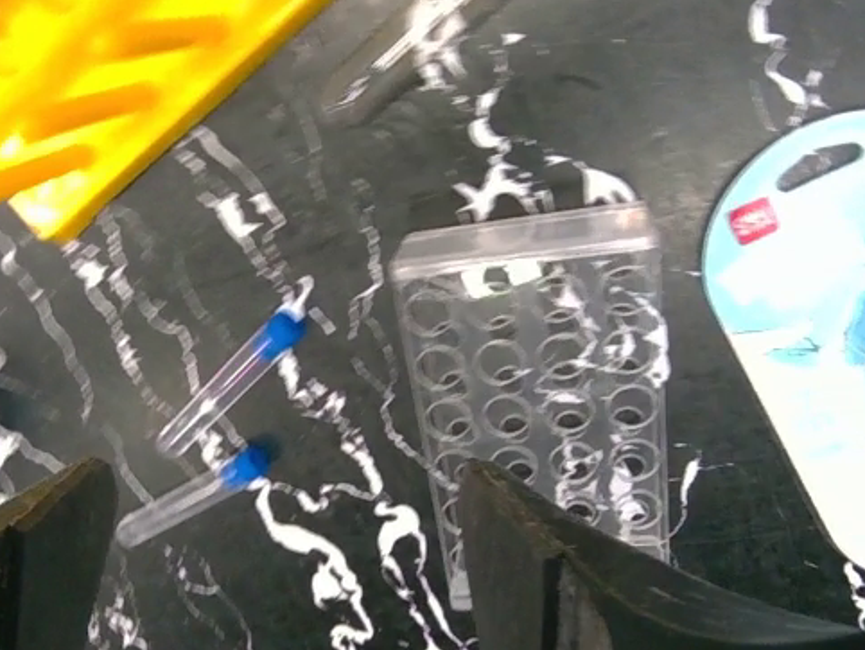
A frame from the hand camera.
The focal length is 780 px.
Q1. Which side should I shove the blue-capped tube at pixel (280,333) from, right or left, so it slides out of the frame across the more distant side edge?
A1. left

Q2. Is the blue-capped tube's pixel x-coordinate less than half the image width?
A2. yes

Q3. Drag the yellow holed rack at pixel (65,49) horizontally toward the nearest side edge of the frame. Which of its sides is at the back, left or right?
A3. right

